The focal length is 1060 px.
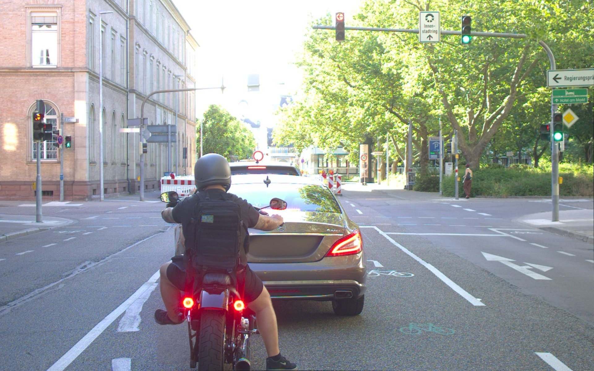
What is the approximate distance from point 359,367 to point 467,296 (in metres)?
4.82

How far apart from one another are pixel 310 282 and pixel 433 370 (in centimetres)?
191

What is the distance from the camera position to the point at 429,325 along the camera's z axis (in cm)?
1040

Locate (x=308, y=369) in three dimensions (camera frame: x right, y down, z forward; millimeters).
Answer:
(103, 1424, 8067)

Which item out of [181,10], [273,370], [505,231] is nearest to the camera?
[273,370]

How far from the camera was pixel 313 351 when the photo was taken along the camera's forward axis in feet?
28.8

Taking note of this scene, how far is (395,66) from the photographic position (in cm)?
6095

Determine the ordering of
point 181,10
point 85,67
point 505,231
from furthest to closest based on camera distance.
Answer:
point 181,10 → point 85,67 → point 505,231

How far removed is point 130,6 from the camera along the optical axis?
58.5 meters

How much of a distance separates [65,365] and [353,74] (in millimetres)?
68029

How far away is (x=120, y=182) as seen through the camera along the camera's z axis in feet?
179

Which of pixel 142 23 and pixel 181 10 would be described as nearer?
pixel 142 23

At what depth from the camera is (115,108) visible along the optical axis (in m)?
53.7

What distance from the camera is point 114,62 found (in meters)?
53.8

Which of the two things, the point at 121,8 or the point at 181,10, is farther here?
the point at 181,10

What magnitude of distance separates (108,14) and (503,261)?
37.0 meters

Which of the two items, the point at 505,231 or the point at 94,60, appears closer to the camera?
the point at 505,231

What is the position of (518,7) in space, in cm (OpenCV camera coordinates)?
(1164, -903, 5521)

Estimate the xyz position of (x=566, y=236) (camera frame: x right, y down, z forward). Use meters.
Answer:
(6.47, 1.29, 25.25)

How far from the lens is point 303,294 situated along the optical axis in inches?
379

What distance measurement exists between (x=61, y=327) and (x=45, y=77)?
130 ft

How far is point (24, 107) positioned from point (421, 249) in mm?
32366

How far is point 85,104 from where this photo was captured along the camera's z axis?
1904 inches
